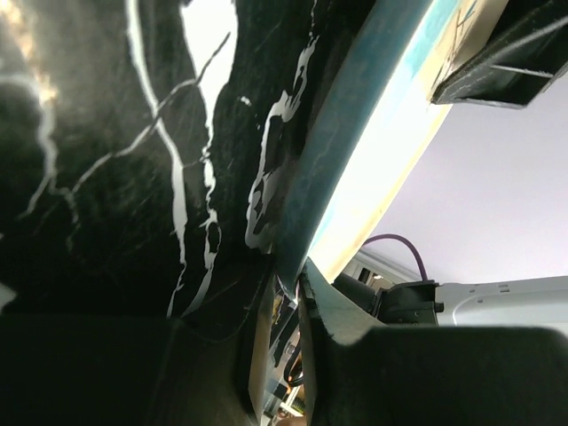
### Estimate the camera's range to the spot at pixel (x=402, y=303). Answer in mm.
376 millimeters

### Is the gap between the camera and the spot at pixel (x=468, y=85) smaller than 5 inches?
no

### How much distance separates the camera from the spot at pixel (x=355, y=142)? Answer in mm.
92 millimeters

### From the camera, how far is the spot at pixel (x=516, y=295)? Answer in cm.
33.1 centimeters

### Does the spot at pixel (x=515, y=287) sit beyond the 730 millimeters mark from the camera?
no

